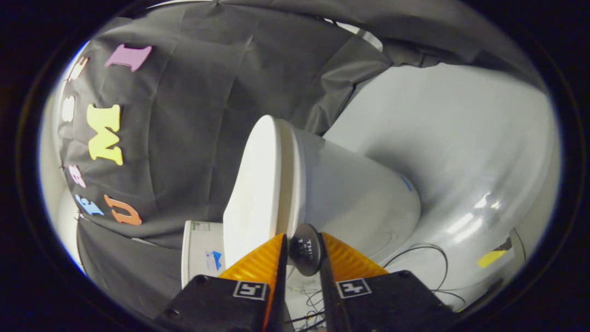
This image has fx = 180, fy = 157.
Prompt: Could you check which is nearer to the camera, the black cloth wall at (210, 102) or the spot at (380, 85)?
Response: the spot at (380, 85)

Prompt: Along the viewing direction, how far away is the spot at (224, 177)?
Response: 105.1 cm

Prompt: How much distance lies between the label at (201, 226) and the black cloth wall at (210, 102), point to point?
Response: 68.3 cm

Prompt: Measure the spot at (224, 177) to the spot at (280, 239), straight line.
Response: 101.8 cm

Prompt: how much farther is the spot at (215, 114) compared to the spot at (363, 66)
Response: 21.5 cm

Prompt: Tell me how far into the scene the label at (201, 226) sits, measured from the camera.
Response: 55.4 cm

